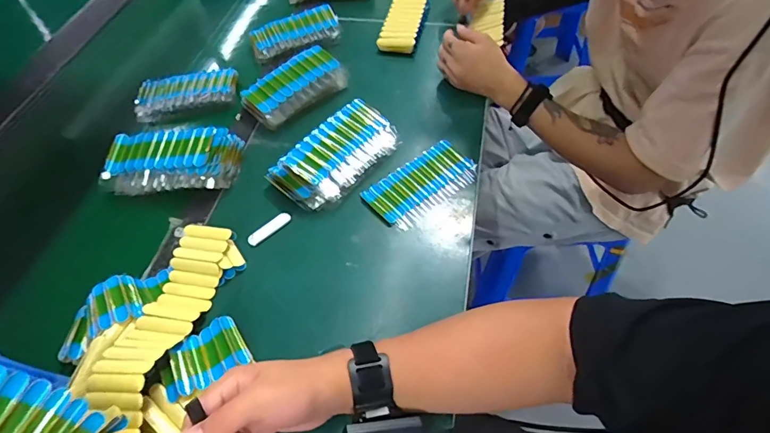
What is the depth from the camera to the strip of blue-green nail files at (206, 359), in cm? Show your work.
Edge pixels: (161, 383), (241, 335)
True size across the view: about 9.7 cm
Apparent size = sqrt((241 - 161)^2 + (383 - 335)^2) = 93 px
Focal length: about 420 px
Depth = focal length * true size / apparent size = 420 * 9.7 / 93 = 43.8 cm
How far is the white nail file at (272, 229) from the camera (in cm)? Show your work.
Edge pixels: (248, 244), (290, 214)
True size across the view: about 6.6 cm
Apparent size = sqrt((290 - 248)^2 + (244 - 214)^2) = 52 px
Depth = focal length * true size / apparent size = 420 * 6.6 / 52 = 53.3 cm
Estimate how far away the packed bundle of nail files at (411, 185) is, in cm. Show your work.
Edge pixels: (378, 215), (463, 156)
True size across the view: about 14.1 cm
Apparent size = sqrt((463 - 378)^2 + (215 - 156)^2) = 103 px
Depth = focal length * true size / apparent size = 420 * 14.1 / 103 = 57.5 cm
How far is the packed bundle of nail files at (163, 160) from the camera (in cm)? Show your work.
Edge pixels: (103, 165), (242, 155)
True size across the view: about 19.5 cm
Apparent size = sqrt((242 - 103)^2 + (165 - 155)^2) = 139 px
Depth = focal length * true size / apparent size = 420 * 19.5 / 139 = 58.9 cm
